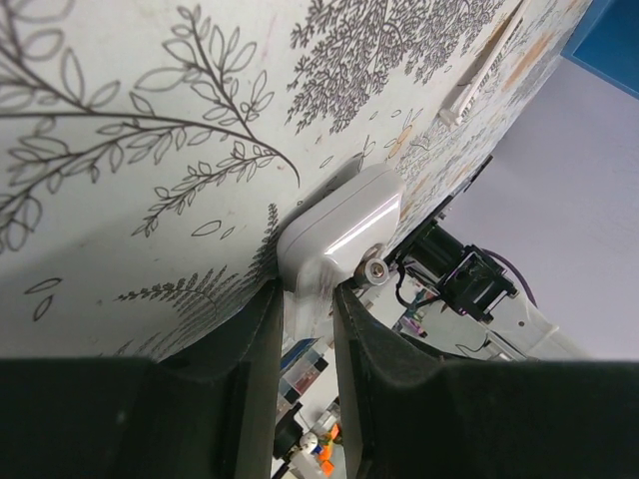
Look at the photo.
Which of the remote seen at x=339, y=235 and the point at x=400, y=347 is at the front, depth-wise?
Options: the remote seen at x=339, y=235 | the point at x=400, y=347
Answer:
the point at x=400, y=347
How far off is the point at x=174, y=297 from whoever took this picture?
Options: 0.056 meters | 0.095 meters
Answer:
0.095 meters
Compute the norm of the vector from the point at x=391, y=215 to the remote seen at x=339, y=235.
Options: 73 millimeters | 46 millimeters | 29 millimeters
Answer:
29 millimeters
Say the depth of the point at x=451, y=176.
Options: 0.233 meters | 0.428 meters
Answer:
0.428 meters
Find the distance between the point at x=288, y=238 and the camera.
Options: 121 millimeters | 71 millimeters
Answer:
121 millimeters
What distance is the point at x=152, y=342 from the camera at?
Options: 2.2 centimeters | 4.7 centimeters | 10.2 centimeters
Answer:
10.2 centimeters
